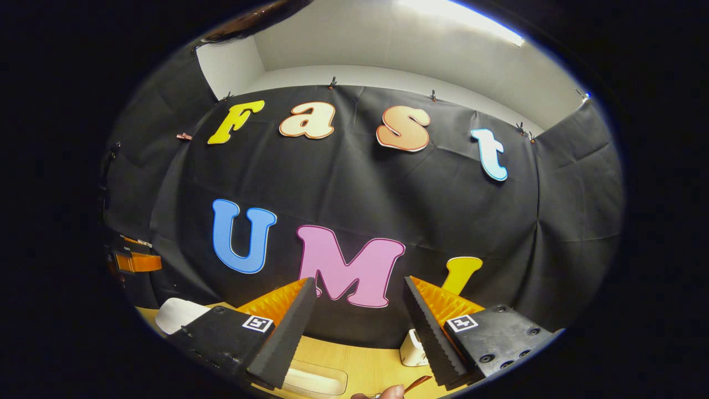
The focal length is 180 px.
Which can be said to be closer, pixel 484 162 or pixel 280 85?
pixel 484 162

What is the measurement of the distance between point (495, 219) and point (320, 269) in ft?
2.204

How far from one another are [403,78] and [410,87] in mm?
102

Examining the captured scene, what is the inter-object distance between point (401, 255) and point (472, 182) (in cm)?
39.6

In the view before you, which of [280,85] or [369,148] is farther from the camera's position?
[280,85]

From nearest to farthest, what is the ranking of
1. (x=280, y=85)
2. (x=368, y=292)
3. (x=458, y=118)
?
(x=368, y=292) → (x=458, y=118) → (x=280, y=85)

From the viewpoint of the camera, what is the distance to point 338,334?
1.831 ft

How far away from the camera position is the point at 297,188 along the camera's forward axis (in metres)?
0.585

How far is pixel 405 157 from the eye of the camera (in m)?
0.578

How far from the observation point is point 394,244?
0.549 metres

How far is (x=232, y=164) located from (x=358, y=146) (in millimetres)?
519

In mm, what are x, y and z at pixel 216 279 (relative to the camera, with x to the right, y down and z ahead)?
(-642, 391, 553)

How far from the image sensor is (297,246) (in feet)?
1.834

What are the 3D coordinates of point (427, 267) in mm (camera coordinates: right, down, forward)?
(246, 244, 539)

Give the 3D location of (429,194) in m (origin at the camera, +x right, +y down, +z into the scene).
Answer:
(0.245, -0.037, 0.552)

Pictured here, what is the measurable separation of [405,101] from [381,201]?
0.534 meters

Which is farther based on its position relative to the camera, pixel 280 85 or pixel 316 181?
pixel 280 85

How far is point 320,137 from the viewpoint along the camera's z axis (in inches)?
24.52

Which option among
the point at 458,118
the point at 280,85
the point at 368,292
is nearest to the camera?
the point at 368,292

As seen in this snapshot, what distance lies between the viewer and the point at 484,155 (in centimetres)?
54.8

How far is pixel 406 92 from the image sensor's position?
0.660 metres

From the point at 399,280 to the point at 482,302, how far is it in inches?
17.24

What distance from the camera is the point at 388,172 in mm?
581
